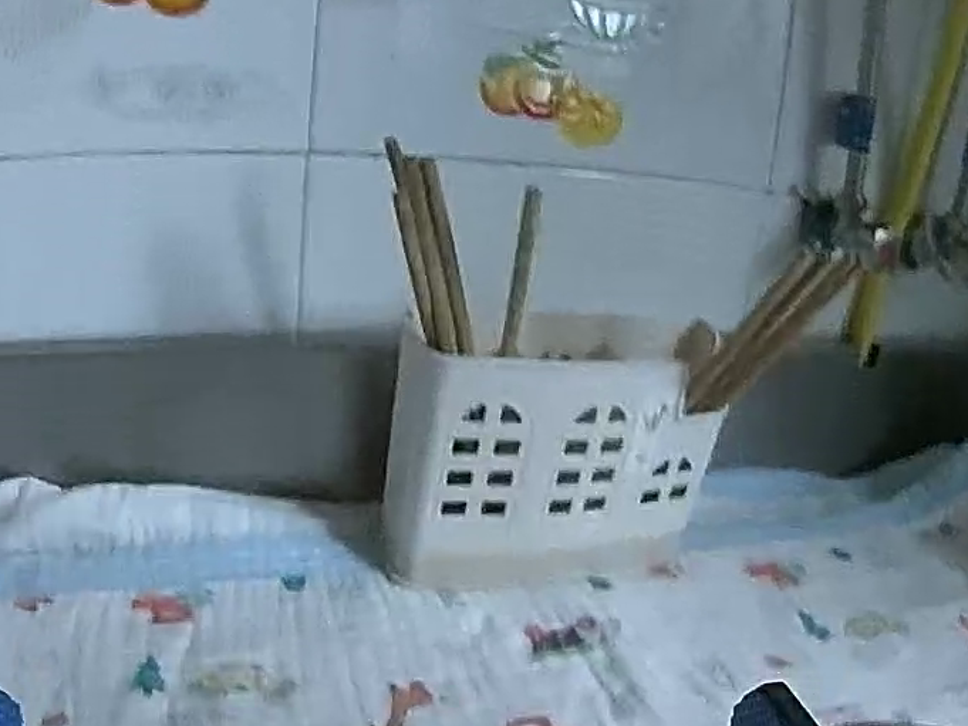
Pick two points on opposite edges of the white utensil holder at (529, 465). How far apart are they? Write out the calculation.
Physical size ≈ 14.9 cm
Edge pixels: (553, 316), (553, 574)
Size in pixels = 574 - 316 = 258 px
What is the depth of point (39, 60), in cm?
41.3
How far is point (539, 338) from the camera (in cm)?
49.3
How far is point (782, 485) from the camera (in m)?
0.628
